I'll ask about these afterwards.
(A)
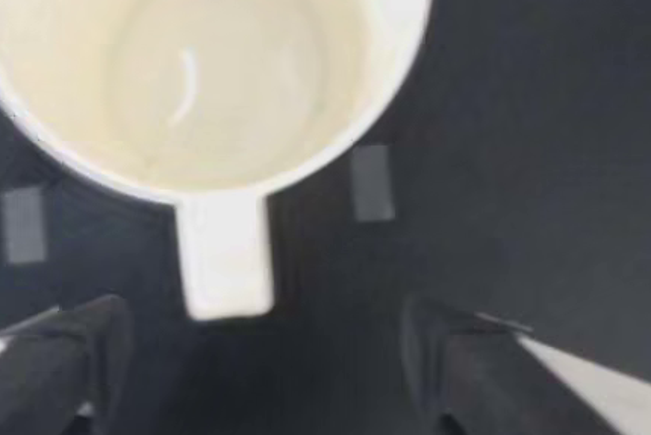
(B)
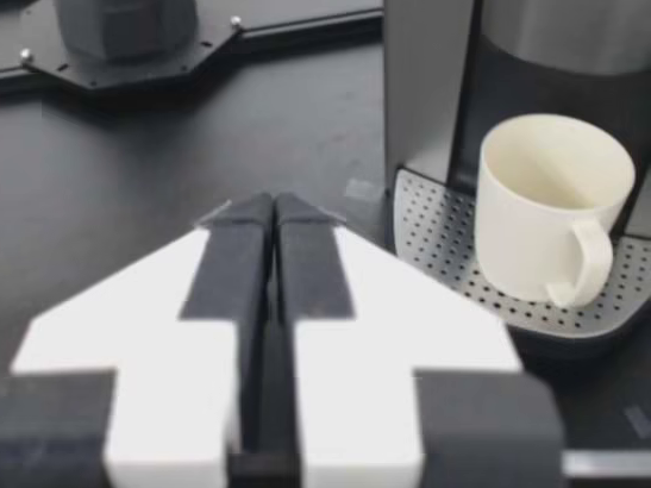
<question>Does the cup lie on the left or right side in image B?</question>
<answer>right</answer>
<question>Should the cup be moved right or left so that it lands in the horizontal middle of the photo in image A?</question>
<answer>right</answer>
